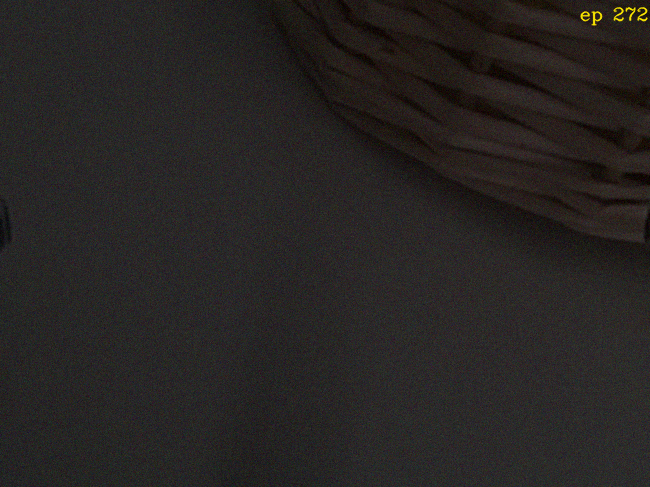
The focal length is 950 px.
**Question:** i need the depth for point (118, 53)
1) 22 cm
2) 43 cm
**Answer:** 1

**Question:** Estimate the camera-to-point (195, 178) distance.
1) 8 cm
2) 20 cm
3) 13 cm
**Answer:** 2

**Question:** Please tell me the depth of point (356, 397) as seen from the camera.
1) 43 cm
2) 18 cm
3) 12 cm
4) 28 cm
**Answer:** 2

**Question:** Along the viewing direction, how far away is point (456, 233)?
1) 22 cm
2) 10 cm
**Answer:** 1

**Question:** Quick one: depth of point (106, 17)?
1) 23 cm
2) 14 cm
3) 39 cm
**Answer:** 1

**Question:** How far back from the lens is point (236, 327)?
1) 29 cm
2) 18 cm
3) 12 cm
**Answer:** 2

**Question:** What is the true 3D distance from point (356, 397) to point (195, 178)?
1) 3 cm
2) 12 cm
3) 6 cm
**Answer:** 3

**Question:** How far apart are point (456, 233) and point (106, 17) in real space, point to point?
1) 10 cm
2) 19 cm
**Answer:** 1

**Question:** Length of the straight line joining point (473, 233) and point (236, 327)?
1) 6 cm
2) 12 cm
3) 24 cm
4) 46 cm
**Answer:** 1

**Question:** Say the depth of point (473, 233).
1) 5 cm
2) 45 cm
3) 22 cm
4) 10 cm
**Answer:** 3

